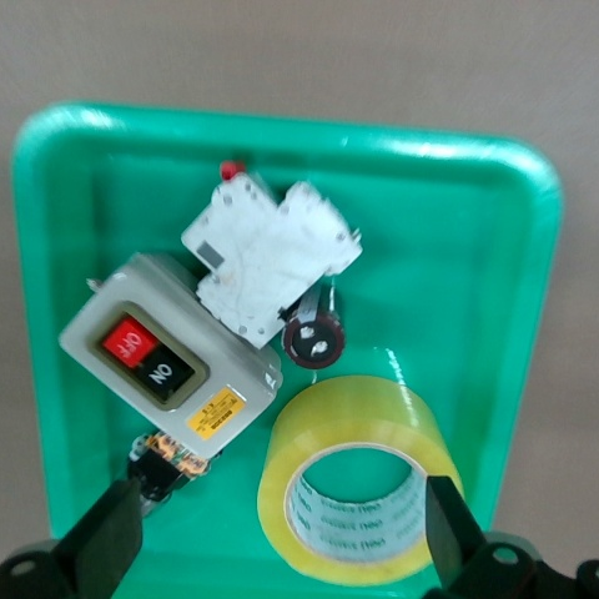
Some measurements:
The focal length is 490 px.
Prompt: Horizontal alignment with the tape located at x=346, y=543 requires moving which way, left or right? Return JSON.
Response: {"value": "right"}

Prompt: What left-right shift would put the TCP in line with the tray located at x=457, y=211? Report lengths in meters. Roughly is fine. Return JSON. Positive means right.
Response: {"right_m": 0.09}

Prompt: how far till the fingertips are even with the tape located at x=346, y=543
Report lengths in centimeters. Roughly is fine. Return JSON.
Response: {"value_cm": 12}

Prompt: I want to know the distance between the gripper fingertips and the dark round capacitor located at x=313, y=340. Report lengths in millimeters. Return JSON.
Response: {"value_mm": 79}

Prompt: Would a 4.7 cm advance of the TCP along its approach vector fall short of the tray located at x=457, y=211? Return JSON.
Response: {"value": true}

